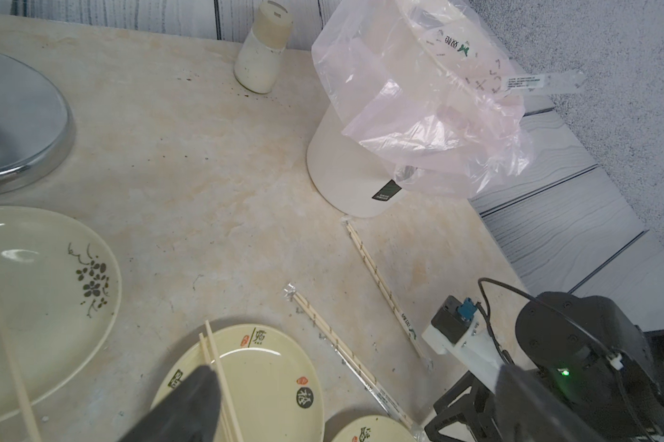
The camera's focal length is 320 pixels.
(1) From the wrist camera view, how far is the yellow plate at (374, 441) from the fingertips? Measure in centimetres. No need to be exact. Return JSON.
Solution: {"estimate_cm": 30}
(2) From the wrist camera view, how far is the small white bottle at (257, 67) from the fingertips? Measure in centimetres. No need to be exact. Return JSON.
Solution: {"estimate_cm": 45}
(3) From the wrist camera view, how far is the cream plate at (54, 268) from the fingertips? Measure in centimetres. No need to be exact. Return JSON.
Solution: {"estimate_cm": 30}
